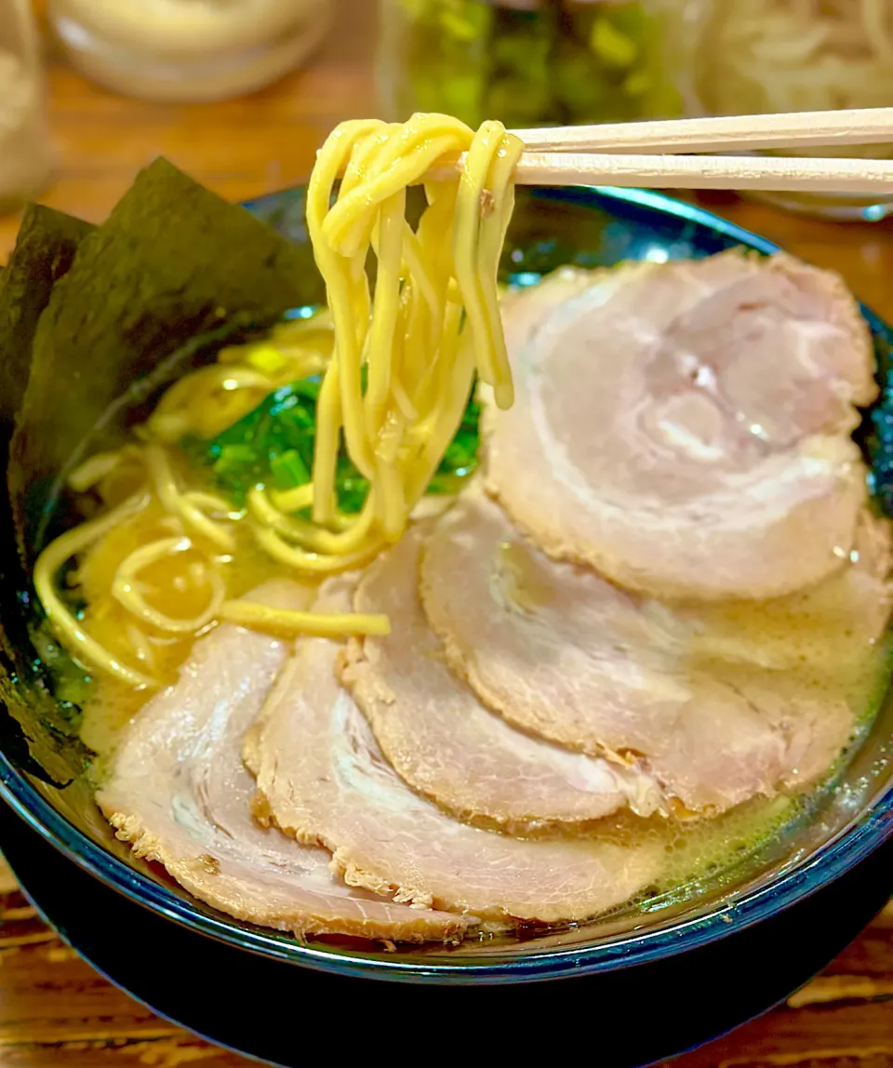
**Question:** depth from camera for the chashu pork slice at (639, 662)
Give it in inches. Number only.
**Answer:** 12.5

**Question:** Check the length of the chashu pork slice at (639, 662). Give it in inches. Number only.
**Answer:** 3.5

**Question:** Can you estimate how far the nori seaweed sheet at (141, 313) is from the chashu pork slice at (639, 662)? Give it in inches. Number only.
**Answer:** 5.4

